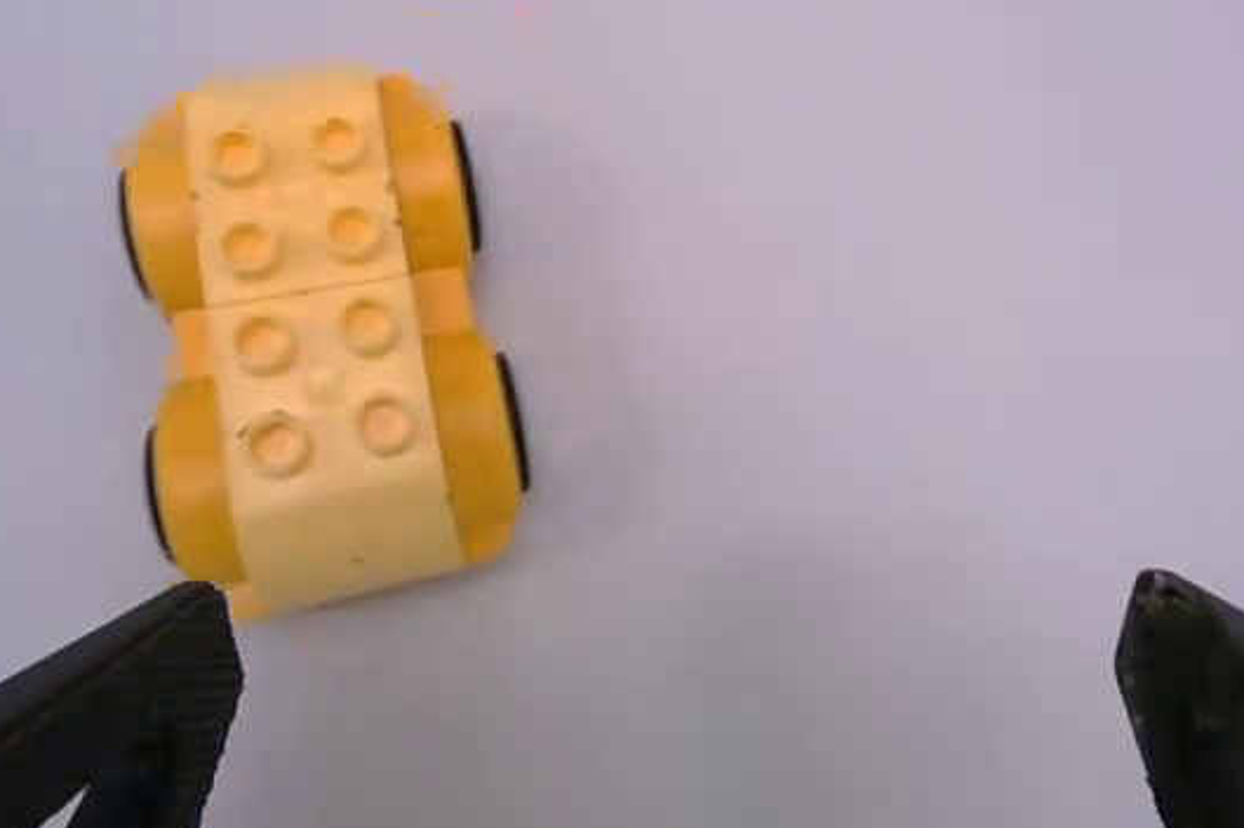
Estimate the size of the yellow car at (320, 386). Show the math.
Real size ≈ 8.7 cm
Endpoints: (263, 76), (359, 594)
Apparent size = sqrt((359 - 263)^2 + (594 - 76)^2) = 527 px
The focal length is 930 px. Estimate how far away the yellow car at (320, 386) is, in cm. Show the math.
Depth = focal length * real size / apparent size = 930 * 8.7 / 527 = 15.4 cm
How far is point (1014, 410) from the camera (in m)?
0.208
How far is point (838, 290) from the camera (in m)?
0.208
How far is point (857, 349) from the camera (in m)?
0.205
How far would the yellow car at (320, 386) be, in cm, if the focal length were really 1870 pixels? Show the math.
Depth = focal length * real size / apparent size = 1870 * 8.7 / 527 = 30.9 cm
